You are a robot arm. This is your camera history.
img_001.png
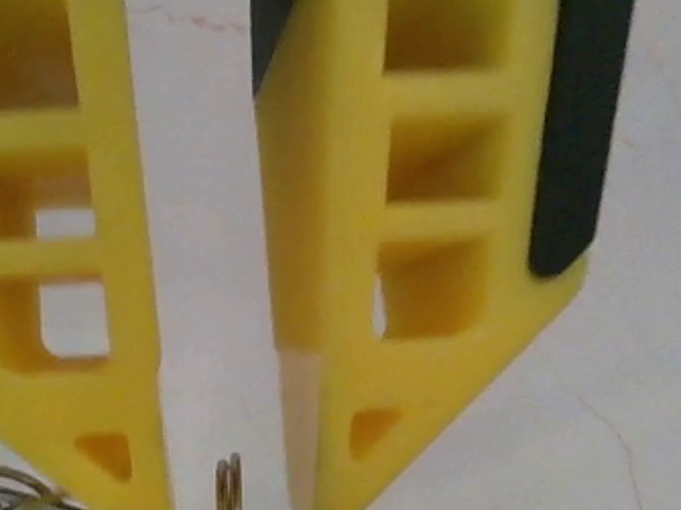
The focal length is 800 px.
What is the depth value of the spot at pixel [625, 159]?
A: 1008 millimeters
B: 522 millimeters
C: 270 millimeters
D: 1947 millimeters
B
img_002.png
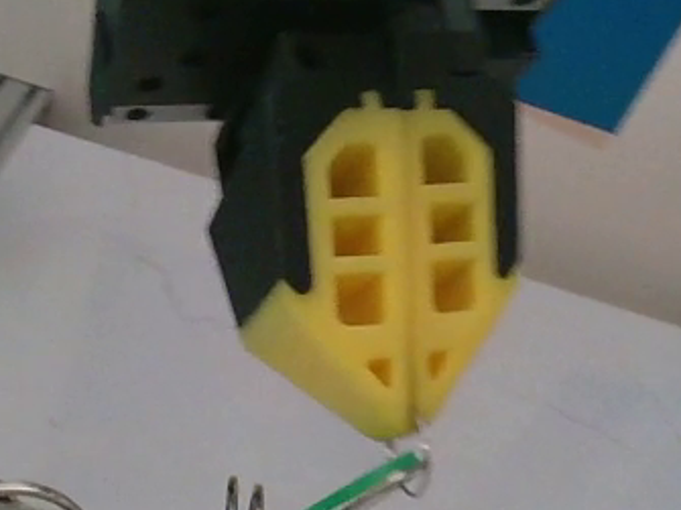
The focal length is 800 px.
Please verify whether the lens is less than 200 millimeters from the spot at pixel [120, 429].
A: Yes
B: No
B
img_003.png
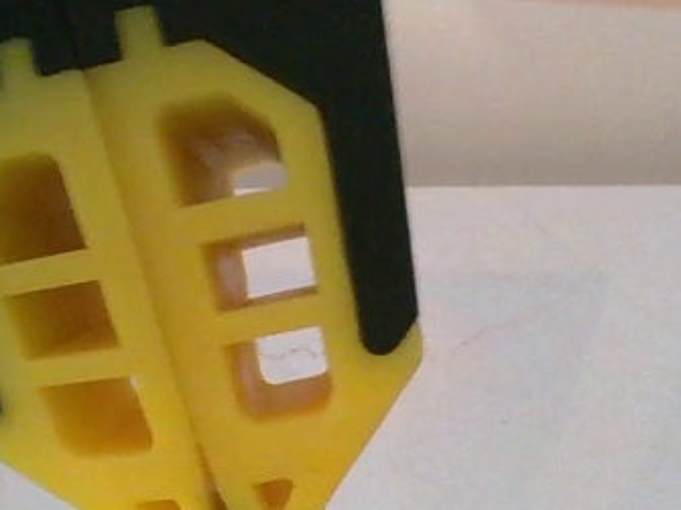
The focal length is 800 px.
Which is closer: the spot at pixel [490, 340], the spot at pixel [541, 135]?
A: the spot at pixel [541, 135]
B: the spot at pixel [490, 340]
B
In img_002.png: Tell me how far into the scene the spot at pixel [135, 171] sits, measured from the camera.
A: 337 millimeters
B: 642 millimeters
B
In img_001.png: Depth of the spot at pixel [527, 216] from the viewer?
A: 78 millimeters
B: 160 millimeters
A
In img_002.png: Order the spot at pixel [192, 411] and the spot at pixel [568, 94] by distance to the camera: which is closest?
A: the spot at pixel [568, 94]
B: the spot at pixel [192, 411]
B
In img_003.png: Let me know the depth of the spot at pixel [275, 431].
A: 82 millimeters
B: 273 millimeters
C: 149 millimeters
A
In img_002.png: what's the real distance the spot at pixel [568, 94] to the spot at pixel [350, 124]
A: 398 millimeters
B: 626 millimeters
B
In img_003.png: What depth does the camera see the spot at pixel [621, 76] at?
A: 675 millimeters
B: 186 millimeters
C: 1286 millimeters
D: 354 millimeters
A
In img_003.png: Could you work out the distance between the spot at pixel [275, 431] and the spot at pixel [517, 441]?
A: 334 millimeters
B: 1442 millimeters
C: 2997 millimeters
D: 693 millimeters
A
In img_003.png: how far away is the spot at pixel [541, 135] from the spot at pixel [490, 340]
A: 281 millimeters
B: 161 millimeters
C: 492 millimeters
A
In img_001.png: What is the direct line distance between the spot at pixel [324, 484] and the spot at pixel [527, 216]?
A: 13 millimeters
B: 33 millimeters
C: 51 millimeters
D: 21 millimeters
B
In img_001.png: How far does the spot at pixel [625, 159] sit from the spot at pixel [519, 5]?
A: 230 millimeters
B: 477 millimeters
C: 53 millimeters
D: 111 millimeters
B
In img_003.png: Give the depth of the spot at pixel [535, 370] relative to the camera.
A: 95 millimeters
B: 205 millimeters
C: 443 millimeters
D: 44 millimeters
C
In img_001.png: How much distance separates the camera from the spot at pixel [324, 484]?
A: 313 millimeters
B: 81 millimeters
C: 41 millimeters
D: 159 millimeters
B
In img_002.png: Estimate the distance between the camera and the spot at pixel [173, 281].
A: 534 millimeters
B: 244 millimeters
A
